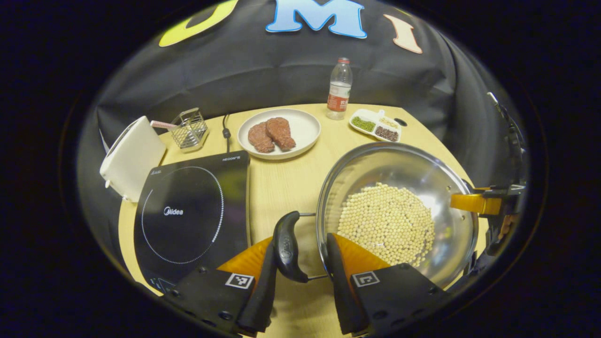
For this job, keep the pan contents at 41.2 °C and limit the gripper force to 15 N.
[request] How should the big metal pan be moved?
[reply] Hold it firmly by its handle and keep it level so the contents don't spill.
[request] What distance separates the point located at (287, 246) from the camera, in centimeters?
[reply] 11.0
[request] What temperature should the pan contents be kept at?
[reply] The pan contents should be kept at 41.2 °C.
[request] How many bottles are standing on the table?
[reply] One
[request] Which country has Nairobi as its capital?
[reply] Kenya
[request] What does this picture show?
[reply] A gripper is at the black handle of a big metal pan holding small pale round pieces, on a wooden table with a cooktop, a plate of brown food, a bottle and a small divided dish.
